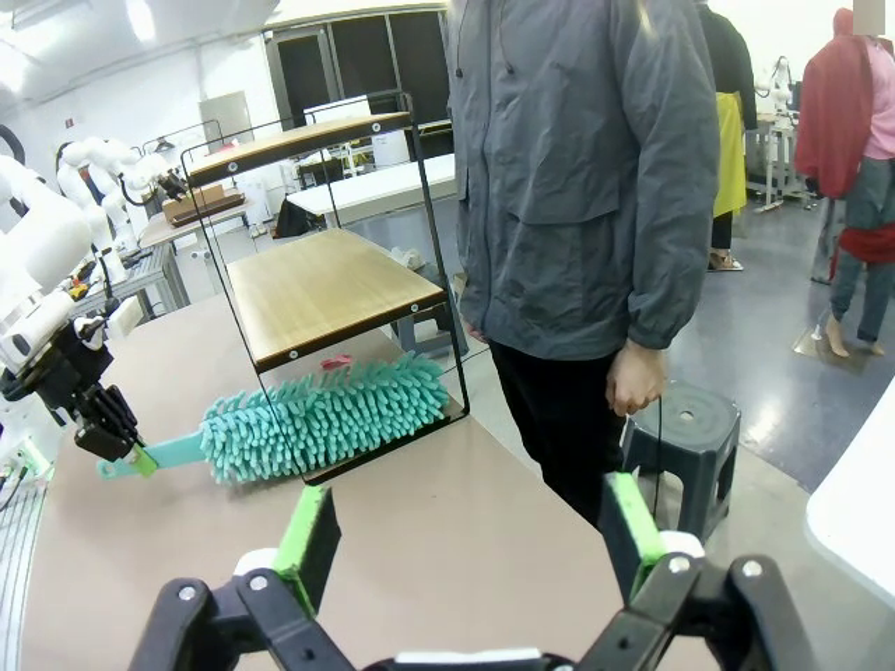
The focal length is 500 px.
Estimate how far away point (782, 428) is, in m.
1.453
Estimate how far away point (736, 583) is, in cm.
8.2
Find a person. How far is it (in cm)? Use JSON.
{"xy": [588, 181], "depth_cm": 57.5}
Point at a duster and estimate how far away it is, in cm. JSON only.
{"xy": [330, 413], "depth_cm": 54.6}
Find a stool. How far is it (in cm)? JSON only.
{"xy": [684, 427], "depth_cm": 111.1}
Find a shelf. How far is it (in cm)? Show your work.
Pixel: (330, 287)
Edges: (239, 321), (398, 261)
Span in pixels = √((398 − 239)² + (321 − 261)²) = 170 px
Actual span ≈ 20.3 cm
Distance = focal length × actual span / span in pixels = 500 × 20.3 / 170 = 59.7 cm
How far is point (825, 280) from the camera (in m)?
2.188
